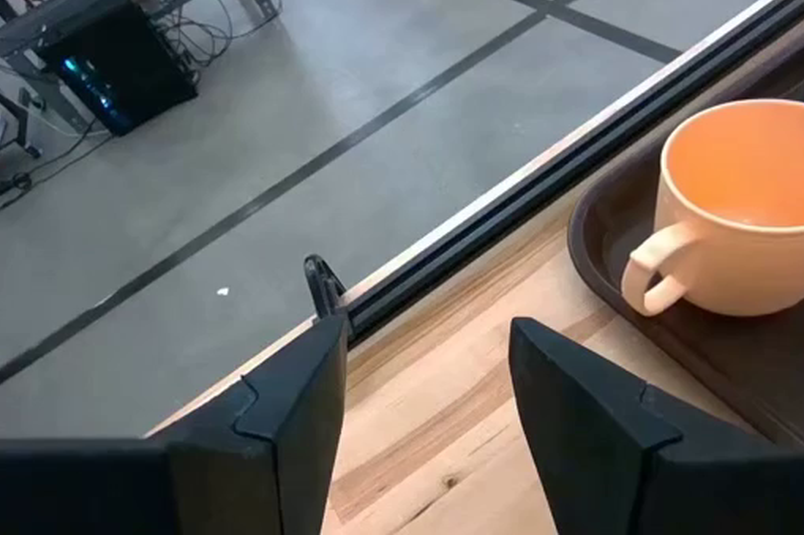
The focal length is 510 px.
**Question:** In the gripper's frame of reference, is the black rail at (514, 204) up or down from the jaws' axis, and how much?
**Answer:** 3.8 cm down

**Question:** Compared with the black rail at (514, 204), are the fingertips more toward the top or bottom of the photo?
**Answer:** bottom

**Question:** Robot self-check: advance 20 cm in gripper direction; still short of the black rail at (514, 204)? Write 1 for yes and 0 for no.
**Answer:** 1

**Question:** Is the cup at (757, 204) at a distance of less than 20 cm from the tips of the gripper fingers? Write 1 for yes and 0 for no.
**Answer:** 0

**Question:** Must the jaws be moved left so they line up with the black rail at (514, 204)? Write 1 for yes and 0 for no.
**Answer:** 0

